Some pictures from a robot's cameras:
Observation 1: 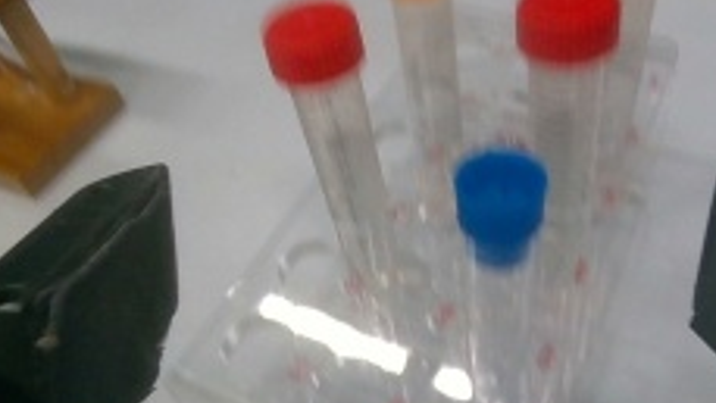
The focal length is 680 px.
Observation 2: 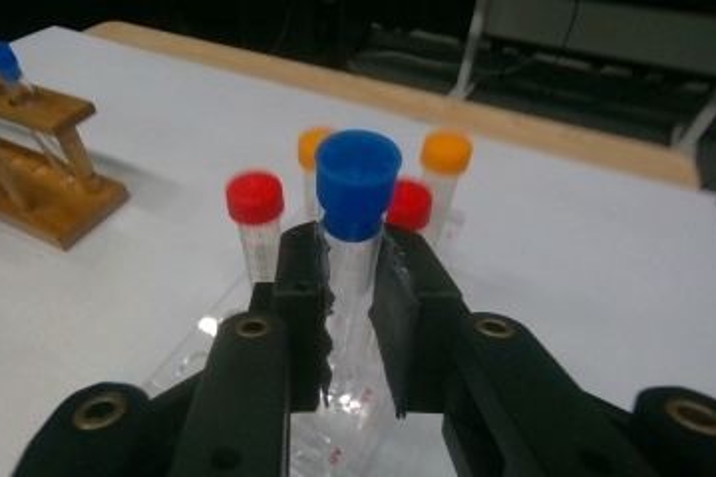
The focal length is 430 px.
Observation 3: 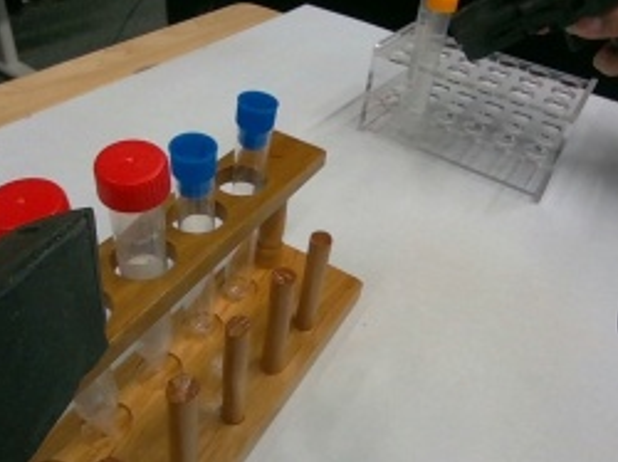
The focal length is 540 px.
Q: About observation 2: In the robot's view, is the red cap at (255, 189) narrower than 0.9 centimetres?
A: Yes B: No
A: B
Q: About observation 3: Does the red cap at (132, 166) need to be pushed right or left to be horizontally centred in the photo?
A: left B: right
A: B
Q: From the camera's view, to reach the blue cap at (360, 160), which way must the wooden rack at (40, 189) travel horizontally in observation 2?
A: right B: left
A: A
